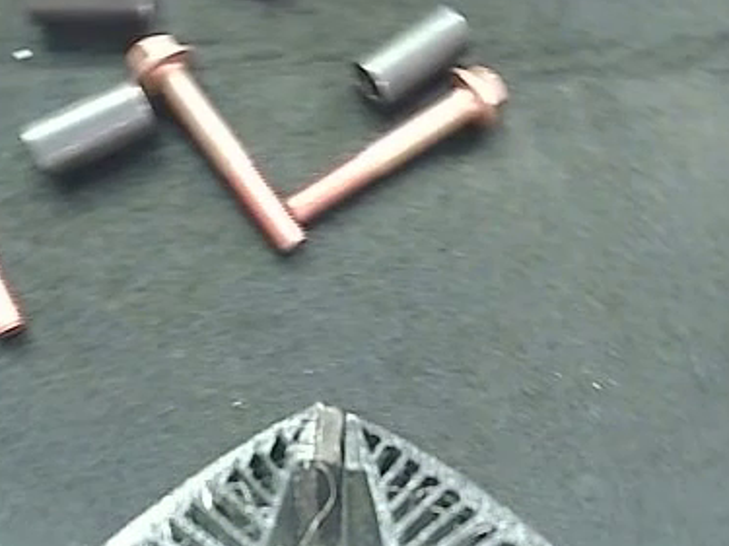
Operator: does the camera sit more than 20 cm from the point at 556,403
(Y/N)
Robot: Y
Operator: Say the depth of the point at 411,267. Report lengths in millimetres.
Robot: Its depth is about 276 mm.
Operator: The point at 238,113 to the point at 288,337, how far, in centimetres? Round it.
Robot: ~8 cm
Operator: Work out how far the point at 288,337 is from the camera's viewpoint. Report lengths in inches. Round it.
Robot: Roughly 10 in from the viewpoint.
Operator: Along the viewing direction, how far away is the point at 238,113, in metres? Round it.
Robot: Depth: 0.29 m.
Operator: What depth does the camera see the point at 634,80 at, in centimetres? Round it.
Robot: Roughly 31 cm.
